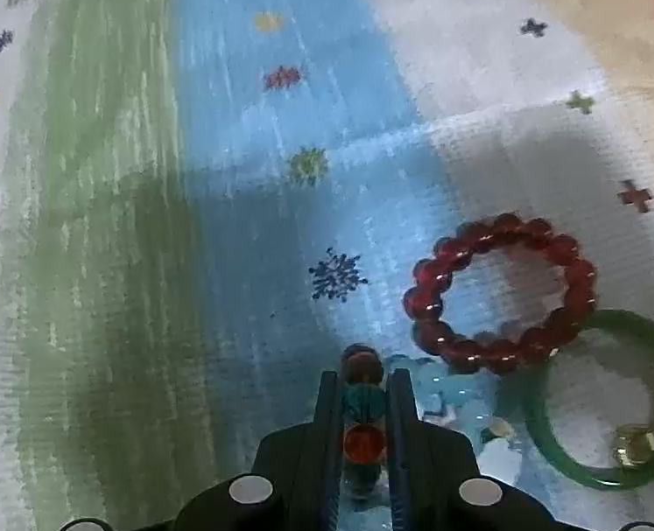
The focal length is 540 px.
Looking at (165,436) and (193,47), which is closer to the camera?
(165,436)

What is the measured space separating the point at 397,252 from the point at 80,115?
0.19 metres

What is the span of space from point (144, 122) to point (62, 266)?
0.09 m

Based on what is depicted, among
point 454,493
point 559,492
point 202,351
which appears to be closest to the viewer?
point 454,493

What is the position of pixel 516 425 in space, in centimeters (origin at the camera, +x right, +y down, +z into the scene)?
(7.0, 6.0, 18.4)

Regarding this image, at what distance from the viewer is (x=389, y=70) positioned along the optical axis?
0.869ft

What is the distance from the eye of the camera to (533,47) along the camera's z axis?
0.872ft

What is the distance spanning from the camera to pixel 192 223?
23.4 centimetres

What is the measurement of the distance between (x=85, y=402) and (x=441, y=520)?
0.550 feet

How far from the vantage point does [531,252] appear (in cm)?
21.4

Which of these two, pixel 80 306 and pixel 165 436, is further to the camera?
pixel 80 306

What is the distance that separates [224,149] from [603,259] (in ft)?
0.59

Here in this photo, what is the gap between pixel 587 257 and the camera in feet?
0.69

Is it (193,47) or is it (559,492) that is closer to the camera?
(559,492)

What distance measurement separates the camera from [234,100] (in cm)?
26.4

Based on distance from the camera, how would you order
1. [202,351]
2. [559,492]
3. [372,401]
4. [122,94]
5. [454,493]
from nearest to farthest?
[454,493] < [372,401] < [559,492] < [202,351] < [122,94]

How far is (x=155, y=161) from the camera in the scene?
25.0 centimetres

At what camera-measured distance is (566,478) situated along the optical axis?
0.569ft

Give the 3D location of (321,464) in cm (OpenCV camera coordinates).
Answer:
(-0.1, 3.4, 8.8)

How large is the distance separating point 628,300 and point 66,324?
0.782ft

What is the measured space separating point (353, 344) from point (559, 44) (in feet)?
0.68

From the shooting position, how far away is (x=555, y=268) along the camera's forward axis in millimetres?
209

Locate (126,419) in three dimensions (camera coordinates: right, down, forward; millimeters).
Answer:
(-78, 60, 193)
